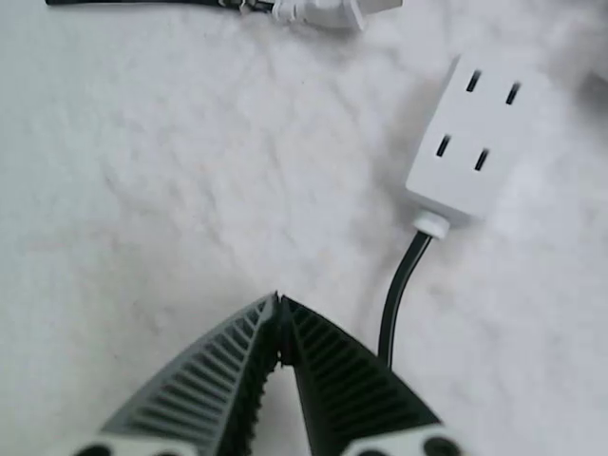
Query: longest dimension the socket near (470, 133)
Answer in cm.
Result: 4.6
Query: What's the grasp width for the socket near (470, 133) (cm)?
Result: 2.5
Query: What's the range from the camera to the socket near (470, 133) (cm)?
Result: 12.1
